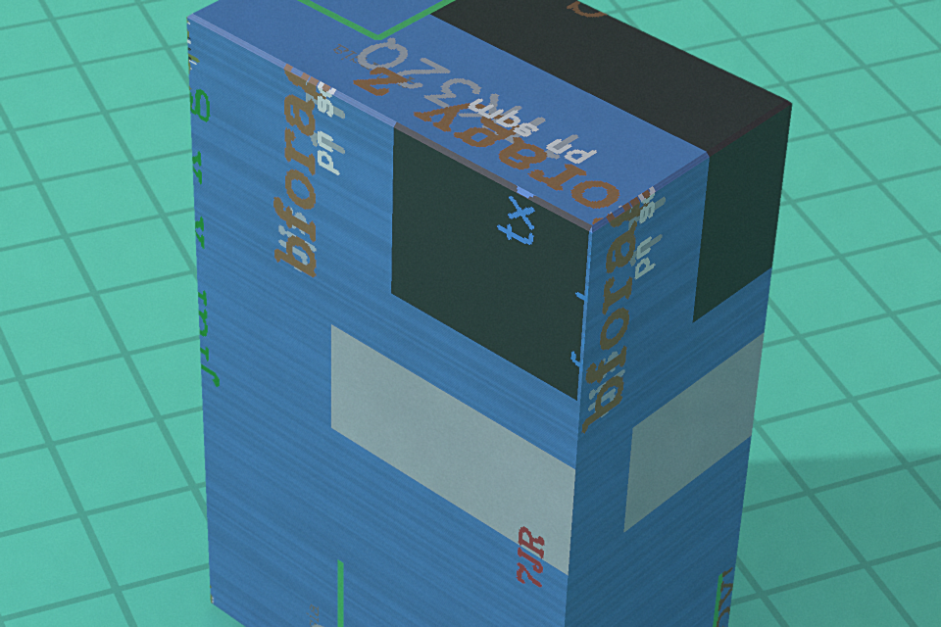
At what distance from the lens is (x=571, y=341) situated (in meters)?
0.459

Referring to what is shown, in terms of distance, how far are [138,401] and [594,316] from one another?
0.214 m

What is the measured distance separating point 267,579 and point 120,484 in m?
0.068

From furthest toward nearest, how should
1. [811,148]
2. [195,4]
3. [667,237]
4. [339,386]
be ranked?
1. [195,4]
2. [811,148]
3. [339,386]
4. [667,237]

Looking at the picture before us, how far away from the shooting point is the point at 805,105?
2.485 ft

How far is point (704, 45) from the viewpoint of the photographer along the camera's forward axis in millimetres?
782

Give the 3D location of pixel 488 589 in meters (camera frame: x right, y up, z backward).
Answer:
(0.004, -0.053, -0.510)

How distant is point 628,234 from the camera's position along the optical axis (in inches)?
17.80

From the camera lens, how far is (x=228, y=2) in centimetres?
49.7

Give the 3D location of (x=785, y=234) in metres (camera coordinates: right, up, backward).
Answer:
(0.084, 0.021, -0.706)

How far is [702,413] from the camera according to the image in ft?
1.652

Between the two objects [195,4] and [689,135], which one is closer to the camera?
[689,135]

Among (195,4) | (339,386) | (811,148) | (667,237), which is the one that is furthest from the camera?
(195,4)

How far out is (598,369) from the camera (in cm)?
46.5

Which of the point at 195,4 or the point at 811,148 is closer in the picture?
the point at 811,148

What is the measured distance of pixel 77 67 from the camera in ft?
2.500

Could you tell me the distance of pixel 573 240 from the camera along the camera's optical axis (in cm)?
44.7

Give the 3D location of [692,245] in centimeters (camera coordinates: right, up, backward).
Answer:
(4.0, 1.2, -47.1)

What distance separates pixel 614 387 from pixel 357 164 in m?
0.062

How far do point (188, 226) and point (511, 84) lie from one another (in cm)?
23.9

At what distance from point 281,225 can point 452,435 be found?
5.2cm

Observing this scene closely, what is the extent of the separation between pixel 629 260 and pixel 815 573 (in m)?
0.167

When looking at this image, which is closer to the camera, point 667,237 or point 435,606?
point 667,237
